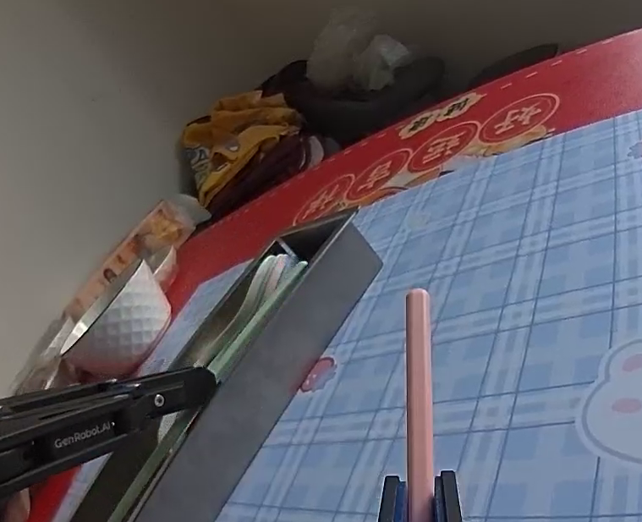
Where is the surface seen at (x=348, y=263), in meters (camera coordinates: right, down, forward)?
(0.016, 0.001, 0.305)

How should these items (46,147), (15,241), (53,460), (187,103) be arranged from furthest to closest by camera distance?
1. (187,103)
2. (46,147)
3. (15,241)
4. (53,460)

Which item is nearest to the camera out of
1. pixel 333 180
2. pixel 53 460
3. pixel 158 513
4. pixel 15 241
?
pixel 53 460

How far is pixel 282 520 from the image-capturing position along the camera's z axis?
203 mm

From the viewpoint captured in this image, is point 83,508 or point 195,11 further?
point 195,11

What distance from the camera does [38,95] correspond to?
94.1 centimetres

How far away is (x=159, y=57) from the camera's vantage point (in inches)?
46.25

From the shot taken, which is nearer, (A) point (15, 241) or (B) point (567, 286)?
(B) point (567, 286)

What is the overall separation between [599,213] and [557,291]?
54 mm

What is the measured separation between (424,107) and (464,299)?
0.975 metres

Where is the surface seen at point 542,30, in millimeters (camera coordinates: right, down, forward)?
(469, -553, 1044)

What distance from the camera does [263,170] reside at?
0.928 metres

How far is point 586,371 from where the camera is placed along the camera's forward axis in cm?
15.9

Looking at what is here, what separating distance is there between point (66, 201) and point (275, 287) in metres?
0.789

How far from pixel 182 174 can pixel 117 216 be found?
0.195m

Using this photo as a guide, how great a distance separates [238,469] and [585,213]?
21.4 centimetres

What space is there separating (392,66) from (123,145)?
1.911 ft

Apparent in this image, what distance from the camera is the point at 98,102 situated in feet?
3.408

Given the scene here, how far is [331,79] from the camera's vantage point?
3.710ft

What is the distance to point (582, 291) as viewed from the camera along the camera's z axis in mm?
191

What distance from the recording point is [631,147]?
0.251 meters

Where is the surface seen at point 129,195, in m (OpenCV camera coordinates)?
(-0.401, -0.148, 1.044)

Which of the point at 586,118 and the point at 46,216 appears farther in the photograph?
the point at 46,216
